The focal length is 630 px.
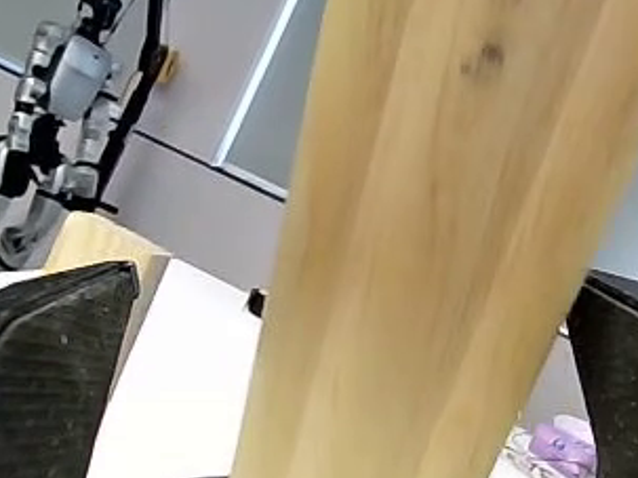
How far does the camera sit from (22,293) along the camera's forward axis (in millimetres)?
79

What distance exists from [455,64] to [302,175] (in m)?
0.027

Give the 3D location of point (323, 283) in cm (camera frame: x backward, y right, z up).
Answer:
(-9.0, 0.1, -0.6)

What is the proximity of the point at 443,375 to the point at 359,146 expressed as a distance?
0.033 m

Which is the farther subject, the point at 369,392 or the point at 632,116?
the point at 369,392

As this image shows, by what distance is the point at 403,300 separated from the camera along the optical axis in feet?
0.278

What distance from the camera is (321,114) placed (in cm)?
8.6

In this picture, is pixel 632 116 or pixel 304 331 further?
pixel 304 331

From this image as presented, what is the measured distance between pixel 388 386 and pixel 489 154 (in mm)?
36

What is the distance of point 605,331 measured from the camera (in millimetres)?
82

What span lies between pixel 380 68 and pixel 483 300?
3.2cm

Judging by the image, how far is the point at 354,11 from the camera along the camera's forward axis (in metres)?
0.080

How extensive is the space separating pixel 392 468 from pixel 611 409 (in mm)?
32

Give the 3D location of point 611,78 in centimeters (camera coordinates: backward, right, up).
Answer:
(-6.8, 3.2, 1.8)

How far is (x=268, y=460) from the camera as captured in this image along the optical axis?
105mm

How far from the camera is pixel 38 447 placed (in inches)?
2.91

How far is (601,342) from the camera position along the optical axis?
8.3 centimetres

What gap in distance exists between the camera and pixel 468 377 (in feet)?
0.281

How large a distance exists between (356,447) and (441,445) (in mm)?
13

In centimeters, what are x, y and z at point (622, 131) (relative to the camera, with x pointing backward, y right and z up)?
(-7.1, 3.5, 1.2)
